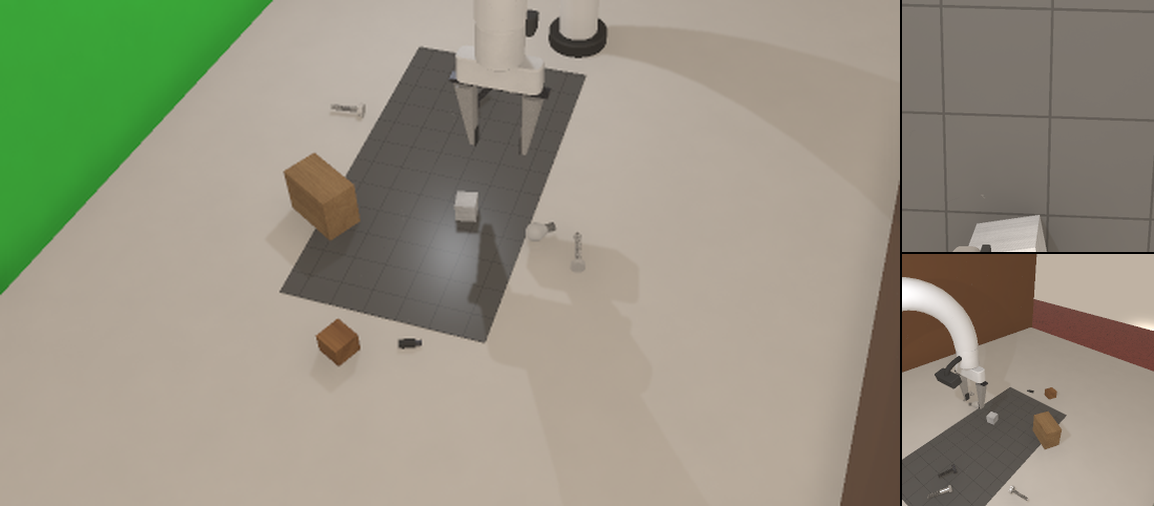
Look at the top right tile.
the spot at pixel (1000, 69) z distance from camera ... 21.4 centimetres
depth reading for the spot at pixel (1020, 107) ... 21.8 centimetres
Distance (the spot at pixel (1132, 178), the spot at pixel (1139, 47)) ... 5.4 centimetres
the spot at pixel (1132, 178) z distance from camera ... 22.3 centimetres
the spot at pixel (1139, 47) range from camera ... 20.7 centimetres
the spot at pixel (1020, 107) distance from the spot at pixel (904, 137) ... 4.9 centimetres
